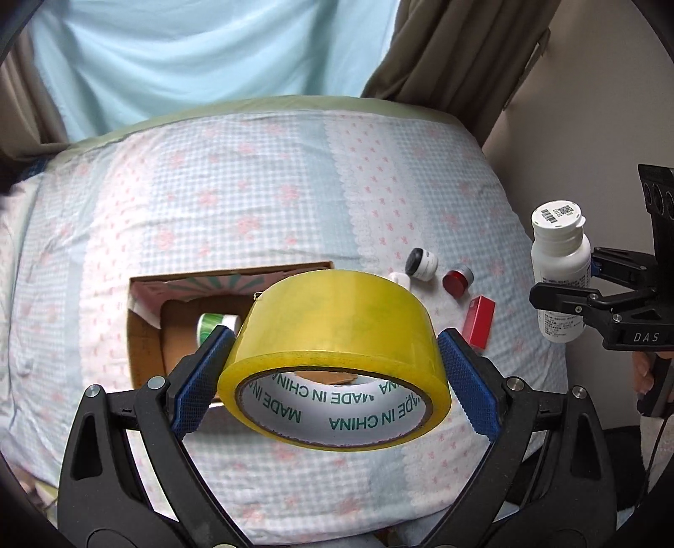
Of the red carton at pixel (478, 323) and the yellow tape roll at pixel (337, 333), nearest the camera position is the yellow tape roll.
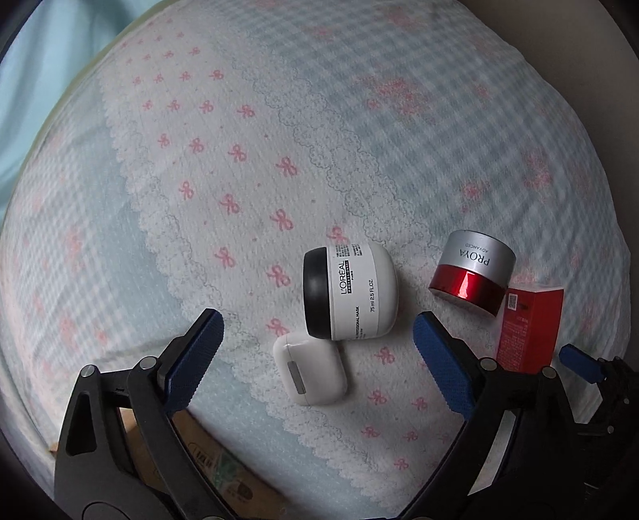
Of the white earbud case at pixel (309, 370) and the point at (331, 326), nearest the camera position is the point at (331, 326).
